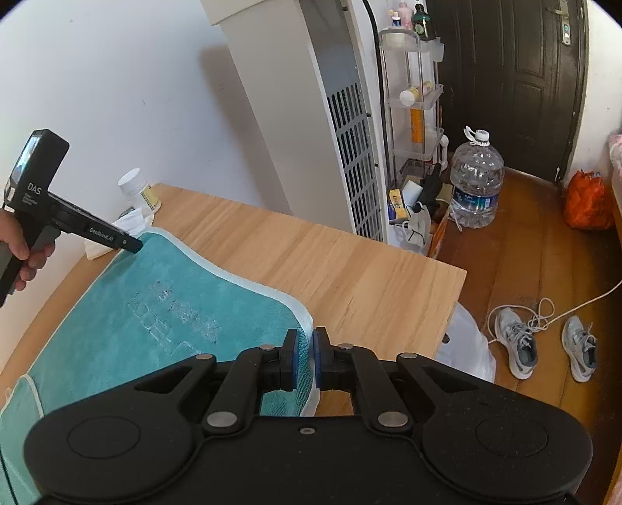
Operator: Is distance camera to the spot at pixel (x=368, y=455) smaller than 30 mm?
a: No b: Yes
Robot: a
Operator: What is the depth value of the spot at pixel (x=402, y=181)?
a: 1142 mm b: 3085 mm c: 694 mm d: 1876 mm
Robot: a
Operator: How far from the camera would you say the spot at pixel (x=348, y=137) is?
a: 71 mm b: 129 mm c: 235 mm d: 428 mm
Robot: d
Operator: Find the distance between the spot at pixel (x=80, y=382) and the camera.
a: 101 mm b: 209 mm c: 49 mm d: 432 mm
Robot: b
Operator: Give the 3D distance separating the spot at pixel (x=208, y=269) and the spot at pixel (x=447, y=146).
a: 2492 mm b: 1581 mm
Robot: b
Operator: What distance separates the spot at pixel (x=447, y=146) from the camera?
a: 1369 mm b: 897 mm
Robot: a
Operator: what depth is the spot at pixel (x=208, y=269) at
a: 261 mm b: 179 mm
Robot: a
Operator: Please give distance of the spot at pixel (x=290, y=261) from the spot at pixel (x=402, y=181).
a: 672 mm b: 1662 mm c: 1057 mm d: 2615 mm
Robot: c
